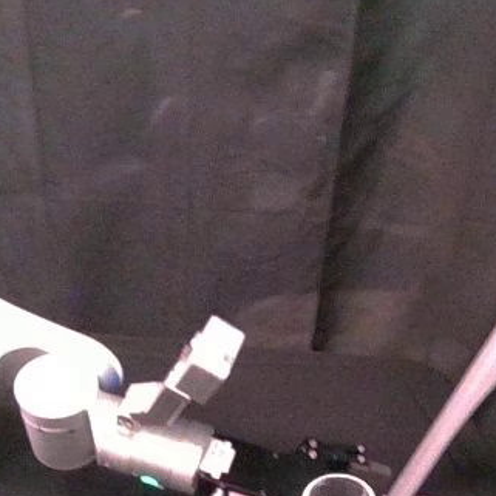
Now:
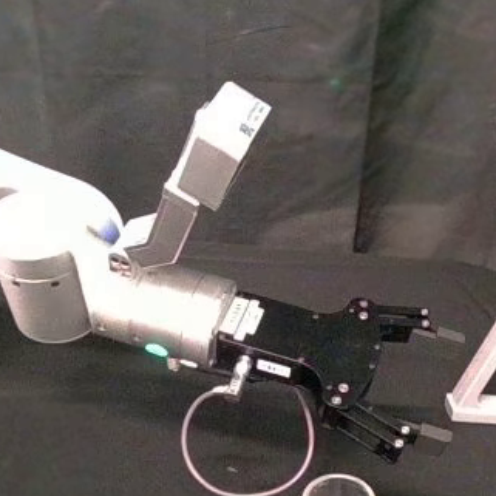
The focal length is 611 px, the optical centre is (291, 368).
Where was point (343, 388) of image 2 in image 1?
out of view
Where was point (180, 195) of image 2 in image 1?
[177, 392]
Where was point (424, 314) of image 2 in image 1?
[360, 450]
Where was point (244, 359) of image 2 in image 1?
[219, 492]
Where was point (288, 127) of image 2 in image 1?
[259, 248]
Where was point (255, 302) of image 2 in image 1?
[228, 443]
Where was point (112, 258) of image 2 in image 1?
[119, 418]
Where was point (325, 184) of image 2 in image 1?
[289, 295]
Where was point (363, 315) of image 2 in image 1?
[313, 454]
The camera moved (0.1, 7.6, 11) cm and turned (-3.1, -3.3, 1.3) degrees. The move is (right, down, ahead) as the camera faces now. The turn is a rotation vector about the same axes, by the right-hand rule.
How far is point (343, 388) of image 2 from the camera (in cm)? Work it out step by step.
Same point in image 1: out of view, so can't triangulate
Estimated depth ≈ 35.4 cm
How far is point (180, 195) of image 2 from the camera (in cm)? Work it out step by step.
Same point in image 1: (177, 392)
Lens distortion: small
Without the rotation = (177, 392) rotated by (3.1, 3.3, -1.3) degrees = (213, 361)
Disparity in y = 361 - 195 = 166 px
Pixels from centre = 361 - 368 = -7 px
Depth = (focal length * move down - pixels from centre * move ahead) / disparity = (611 * 7.6 - (-7) * 11) / 166 = (4643.6 - (-77)) / 166 = 4720.6 / 166 = 28.4 cm
